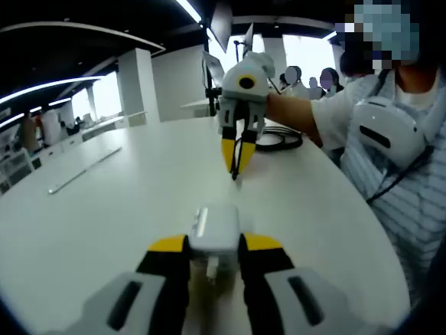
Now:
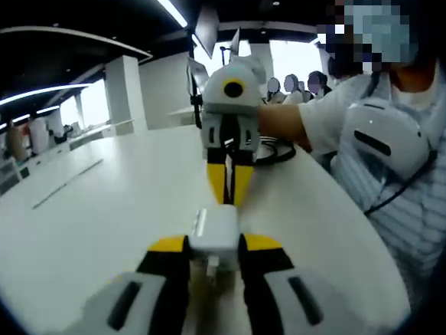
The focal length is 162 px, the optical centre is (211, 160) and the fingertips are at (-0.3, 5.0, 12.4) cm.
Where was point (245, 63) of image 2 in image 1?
[258, 59]
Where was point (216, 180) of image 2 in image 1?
[228, 158]
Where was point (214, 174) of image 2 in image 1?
[228, 151]
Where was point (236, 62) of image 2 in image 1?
[250, 59]
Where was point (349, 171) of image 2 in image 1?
[355, 163]
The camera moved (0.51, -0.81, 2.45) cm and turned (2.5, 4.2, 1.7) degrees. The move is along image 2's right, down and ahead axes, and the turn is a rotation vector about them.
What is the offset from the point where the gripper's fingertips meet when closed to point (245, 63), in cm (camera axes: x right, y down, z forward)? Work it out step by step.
Match in image 1: (258, 59)
Lens distortion: too large to triangulate
Depth ≈ 18.4 cm
Right of the camera ≈ 4.5 cm
Down from the camera ≈ -12.9 cm
From the fingertips = (right, down, depth) − fingertips = (4.5, -12.9, 18.4) − (-0.3, 5.0, 12.4) = (4.8, -17.9, 6.0) cm
Between the fingers? no
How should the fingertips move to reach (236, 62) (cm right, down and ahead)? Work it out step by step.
Match in image 1: (250, 59)
Lens distortion: too large to triangulate
Depth ≈ 18.5 cm
Right of the camera ≈ 3.3 cm
Down from the camera ≈ -13.0 cm
From the fingertips = (right, down, depth) − fingertips = (3.3, -13.0, 18.5) − (-0.3, 5.0, 12.4) = (3.6, -18.0, 6.1) cm
Between the fingers? no
